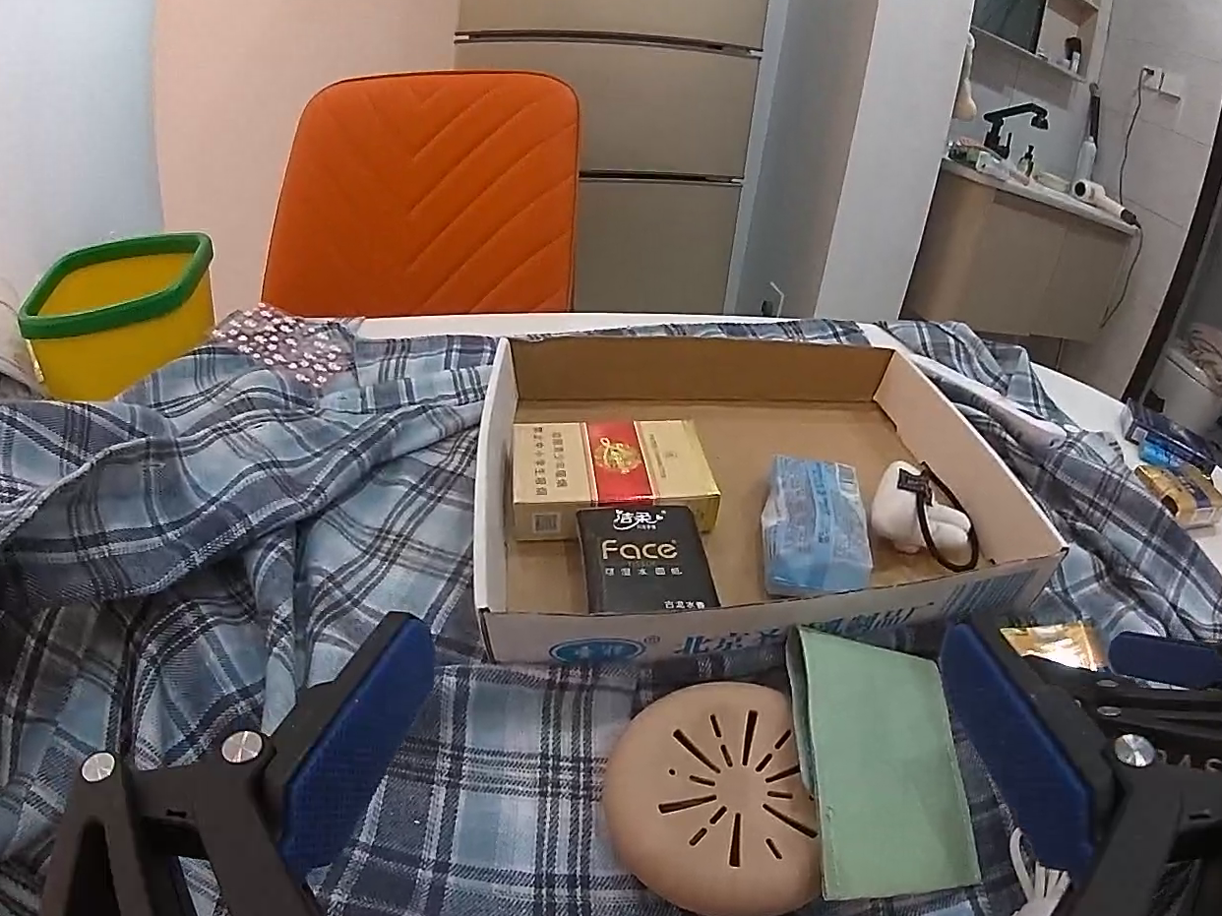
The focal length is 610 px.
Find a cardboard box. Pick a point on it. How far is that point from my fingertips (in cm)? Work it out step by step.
Where the fingertips would meet: pixel (682, 601), depth ≈ 13.1 cm
Cardboard box: pixel (568, 467), depth ≈ 25.6 cm
Ahead = object depth - fingertip depth = 25.6 - 13.1 = 12.5 cm
Right of the fingertips ≈ -4.9 cm
Down from the fingertips ≈ -2.4 cm
Distance = sqrt(ahead^2 + right^2 + down^2) = sqrt(12.5^2 + (-4.9)^2 + (-2.4)^2) = 13.6 cm
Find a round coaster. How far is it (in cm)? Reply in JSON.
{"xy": [710, 810], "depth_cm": 15.3}
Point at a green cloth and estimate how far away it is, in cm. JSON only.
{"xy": [880, 765], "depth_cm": 16.6}
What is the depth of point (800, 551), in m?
0.236
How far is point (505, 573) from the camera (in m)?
0.229
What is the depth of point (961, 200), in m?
1.244
